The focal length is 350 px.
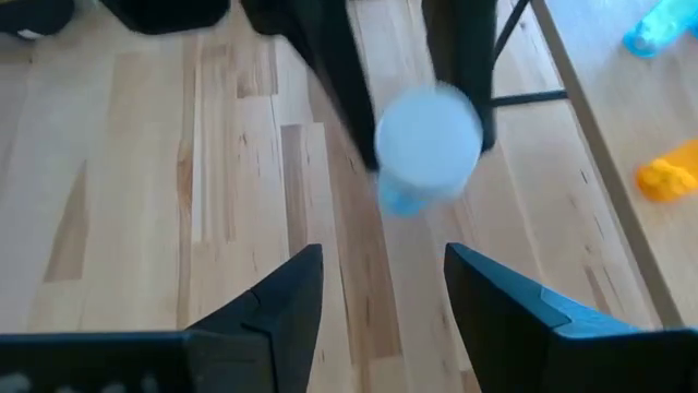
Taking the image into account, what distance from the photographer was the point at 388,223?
12.92 inches

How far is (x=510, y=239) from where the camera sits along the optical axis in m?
0.33

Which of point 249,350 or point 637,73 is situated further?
point 637,73

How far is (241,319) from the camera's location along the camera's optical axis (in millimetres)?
61

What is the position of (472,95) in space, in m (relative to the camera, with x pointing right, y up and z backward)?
(0.033, 0.029, -0.100)

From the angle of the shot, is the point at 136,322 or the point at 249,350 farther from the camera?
the point at 136,322

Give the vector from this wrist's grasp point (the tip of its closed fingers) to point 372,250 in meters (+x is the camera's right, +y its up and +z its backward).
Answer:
(0.005, -0.030, -0.211)

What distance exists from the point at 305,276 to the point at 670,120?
0.789 feet

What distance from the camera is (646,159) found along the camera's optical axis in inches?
7.72

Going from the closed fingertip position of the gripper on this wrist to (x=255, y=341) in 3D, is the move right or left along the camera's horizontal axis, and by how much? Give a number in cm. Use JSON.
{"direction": "left", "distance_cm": 2.6}

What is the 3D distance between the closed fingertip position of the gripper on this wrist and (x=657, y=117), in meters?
0.20

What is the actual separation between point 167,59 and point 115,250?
211 mm

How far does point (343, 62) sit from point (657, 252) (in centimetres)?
18.8

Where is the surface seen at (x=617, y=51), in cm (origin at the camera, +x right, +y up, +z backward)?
(16.6, 9.2, -22.2)

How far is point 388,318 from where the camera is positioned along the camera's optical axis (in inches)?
11.83

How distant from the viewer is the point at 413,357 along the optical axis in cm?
29.0

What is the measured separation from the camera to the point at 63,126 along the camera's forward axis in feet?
1.16

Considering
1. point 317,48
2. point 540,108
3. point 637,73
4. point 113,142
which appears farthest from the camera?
point 540,108

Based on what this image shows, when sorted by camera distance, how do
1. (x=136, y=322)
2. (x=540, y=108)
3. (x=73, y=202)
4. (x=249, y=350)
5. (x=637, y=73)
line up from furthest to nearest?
(x=540, y=108) → (x=73, y=202) → (x=136, y=322) → (x=637, y=73) → (x=249, y=350)

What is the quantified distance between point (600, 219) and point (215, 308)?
364 mm

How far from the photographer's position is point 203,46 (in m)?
0.39

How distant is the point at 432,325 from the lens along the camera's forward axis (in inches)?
11.77

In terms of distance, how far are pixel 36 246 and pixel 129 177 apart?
9.5cm

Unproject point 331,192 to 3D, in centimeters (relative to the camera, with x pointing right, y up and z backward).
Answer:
(-2.4, 0.4, -33.8)

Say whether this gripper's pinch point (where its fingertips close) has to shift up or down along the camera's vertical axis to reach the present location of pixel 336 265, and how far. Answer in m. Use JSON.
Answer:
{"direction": "down", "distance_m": 0.043}

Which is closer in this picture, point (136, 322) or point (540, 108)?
point (136, 322)

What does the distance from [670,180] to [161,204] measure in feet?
1.23
